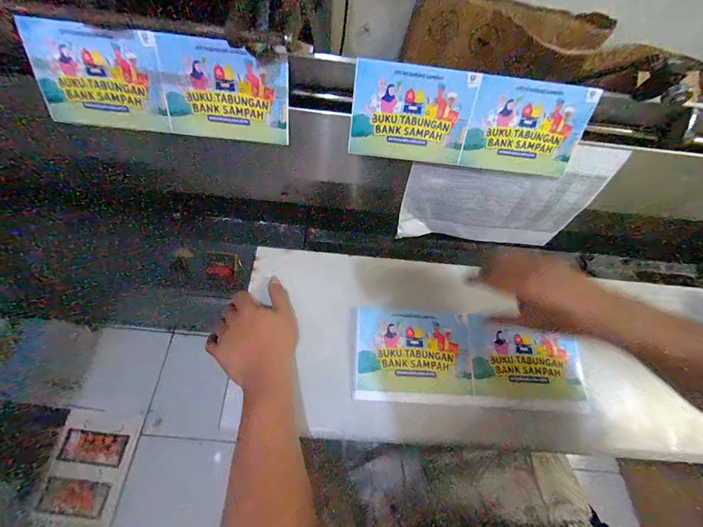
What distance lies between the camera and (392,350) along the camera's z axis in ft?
1.302

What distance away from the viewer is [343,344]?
40.7 cm

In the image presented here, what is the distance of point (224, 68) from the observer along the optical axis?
1.195ft

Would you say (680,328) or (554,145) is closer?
(554,145)

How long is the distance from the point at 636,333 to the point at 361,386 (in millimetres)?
494

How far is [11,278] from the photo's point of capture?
386 millimetres

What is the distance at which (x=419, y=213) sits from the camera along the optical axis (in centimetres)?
51.3

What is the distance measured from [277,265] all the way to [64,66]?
34.6 cm

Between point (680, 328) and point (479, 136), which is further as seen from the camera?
point (680, 328)

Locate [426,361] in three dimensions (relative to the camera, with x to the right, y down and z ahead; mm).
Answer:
(100, 130, 396)

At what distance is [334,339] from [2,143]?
48.9 cm

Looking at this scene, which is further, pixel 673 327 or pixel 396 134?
pixel 673 327

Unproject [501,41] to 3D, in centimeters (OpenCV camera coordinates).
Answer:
(37.4, -55.2, 74.5)

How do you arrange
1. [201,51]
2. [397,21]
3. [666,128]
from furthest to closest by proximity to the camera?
[397,21] > [666,128] > [201,51]

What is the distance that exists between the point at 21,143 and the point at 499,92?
0.615 meters

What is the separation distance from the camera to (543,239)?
1.813ft

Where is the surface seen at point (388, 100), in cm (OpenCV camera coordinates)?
(4.7, -20.7, 38.1)

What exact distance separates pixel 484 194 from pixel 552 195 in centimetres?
10.6

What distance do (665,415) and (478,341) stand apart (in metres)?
0.242

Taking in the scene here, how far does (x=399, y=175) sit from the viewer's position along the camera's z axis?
45.5 centimetres

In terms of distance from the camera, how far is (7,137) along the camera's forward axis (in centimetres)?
37.8

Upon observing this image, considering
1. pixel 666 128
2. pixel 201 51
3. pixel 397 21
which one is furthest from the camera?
pixel 397 21

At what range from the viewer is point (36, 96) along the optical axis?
15.10 inches
